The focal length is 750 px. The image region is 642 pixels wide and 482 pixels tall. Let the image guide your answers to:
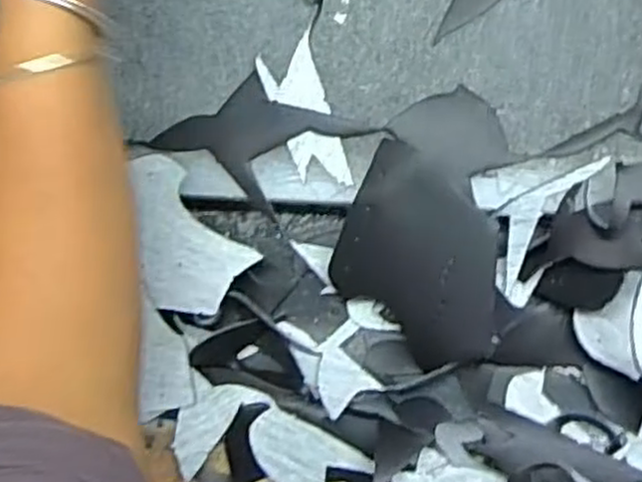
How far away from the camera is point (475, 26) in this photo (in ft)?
1.45

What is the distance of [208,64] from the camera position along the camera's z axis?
0.47 metres

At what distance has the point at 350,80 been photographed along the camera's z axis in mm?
452

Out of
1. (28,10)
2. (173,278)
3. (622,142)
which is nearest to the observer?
(28,10)

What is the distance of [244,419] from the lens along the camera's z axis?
45.9 centimetres

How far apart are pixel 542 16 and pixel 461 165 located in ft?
0.32

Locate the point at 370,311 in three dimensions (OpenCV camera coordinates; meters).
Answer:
(0.031, 0.044, 0.473)

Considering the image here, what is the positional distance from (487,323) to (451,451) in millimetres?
77

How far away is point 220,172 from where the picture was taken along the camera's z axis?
464 mm

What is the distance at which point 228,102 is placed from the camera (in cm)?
46.4

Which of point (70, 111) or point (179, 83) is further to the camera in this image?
point (179, 83)

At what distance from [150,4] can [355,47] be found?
0.437ft

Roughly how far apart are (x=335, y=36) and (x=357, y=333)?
18.4 centimetres

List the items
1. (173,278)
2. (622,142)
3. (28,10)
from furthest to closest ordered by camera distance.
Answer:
(173,278) > (622,142) > (28,10)

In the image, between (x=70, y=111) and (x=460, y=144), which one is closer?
(x=70, y=111)

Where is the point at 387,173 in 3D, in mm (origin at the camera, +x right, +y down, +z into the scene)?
(39, -40, 444)

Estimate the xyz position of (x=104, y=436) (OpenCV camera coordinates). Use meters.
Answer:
(-0.097, 0.088, 0.335)

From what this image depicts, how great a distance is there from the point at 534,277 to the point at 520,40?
139mm

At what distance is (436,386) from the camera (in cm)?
45.4

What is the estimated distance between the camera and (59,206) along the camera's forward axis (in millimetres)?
328

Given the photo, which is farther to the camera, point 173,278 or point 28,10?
point 173,278

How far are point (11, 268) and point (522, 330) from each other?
28.9 centimetres

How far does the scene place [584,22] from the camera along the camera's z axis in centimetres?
43.3
